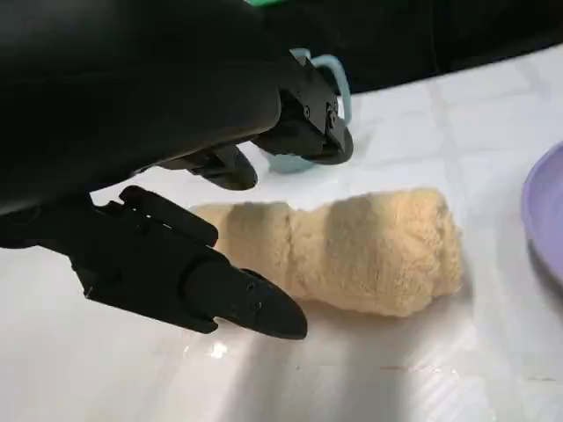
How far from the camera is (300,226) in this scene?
18.1cm

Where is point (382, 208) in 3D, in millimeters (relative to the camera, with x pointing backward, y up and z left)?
(-165, 2, -46)

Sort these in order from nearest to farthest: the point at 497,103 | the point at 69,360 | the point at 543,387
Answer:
the point at 543,387 → the point at 69,360 → the point at 497,103

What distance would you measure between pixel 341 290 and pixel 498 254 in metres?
0.099

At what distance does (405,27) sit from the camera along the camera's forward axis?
2.388 ft

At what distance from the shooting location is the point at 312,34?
805 millimetres

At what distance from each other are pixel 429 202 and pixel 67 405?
25.2 centimetres

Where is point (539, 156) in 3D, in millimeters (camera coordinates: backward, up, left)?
(-249, 41, -185)

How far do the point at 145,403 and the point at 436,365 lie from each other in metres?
0.163

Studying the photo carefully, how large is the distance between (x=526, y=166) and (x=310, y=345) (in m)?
0.198

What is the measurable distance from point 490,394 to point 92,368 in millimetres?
242

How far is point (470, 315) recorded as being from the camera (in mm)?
175

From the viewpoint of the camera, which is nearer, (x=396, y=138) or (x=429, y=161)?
(x=429, y=161)

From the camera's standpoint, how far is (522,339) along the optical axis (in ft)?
0.514

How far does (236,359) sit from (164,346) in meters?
0.060

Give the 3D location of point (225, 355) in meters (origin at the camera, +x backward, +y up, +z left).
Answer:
(-0.209, -0.087, 0.036)

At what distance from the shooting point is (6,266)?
43.8cm

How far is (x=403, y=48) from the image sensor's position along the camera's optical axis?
75.5cm

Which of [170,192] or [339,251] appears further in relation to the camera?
[170,192]

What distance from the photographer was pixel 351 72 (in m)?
0.828

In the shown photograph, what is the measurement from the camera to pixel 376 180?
29.8cm

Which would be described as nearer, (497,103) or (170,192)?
(497,103)

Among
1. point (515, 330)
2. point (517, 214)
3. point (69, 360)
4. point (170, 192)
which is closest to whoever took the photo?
point (515, 330)
